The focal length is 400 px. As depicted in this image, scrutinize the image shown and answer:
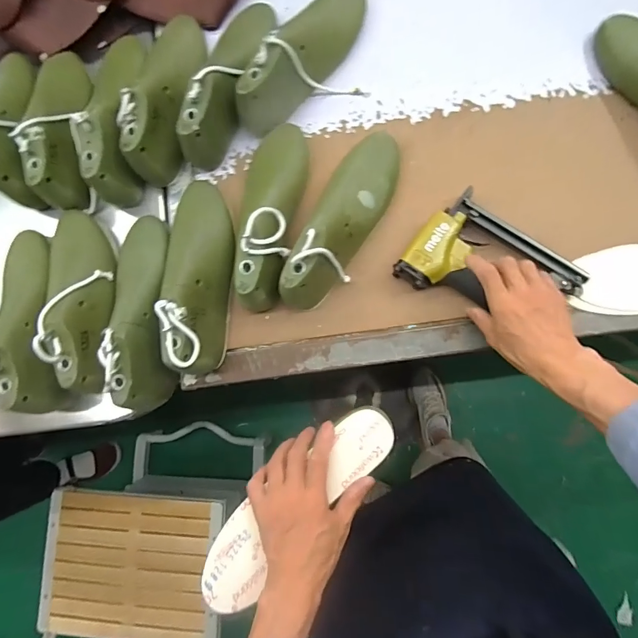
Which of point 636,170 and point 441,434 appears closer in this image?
point 636,170

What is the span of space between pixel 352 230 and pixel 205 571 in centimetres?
41.2

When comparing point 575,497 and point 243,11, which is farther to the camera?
point 575,497

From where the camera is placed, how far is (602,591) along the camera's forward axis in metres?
1.130

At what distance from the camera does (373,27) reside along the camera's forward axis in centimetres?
55.4

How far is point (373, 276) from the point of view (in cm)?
52.6

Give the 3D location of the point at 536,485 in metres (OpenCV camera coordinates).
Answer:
(0.622, 0.474, 1.183)

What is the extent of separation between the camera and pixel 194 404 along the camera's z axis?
1.613 metres

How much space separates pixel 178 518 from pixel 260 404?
0.838m

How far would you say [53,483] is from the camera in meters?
1.364

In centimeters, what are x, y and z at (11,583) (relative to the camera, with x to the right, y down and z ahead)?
(-120.0, 102.5, 164.4)

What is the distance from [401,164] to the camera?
21.55 inches

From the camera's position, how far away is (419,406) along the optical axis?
1.176 meters

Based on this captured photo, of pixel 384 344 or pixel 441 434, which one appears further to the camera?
pixel 441 434

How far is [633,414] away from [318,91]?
0.529 m

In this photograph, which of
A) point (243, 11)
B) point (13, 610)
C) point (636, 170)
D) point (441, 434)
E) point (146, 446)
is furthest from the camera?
point (13, 610)

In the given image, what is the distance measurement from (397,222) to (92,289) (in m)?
0.415

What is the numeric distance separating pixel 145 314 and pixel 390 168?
0.370 m

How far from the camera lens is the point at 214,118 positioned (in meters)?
0.511

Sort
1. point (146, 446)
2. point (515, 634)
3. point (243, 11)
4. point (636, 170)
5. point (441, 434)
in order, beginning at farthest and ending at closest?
point (146, 446) → point (441, 434) → point (243, 11) → point (636, 170) → point (515, 634)

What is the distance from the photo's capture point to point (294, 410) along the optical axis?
5.376 feet

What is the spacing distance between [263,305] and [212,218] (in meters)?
0.149

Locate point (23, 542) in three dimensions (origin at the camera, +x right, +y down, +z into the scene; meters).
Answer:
(-1.195, 0.894, 1.688)
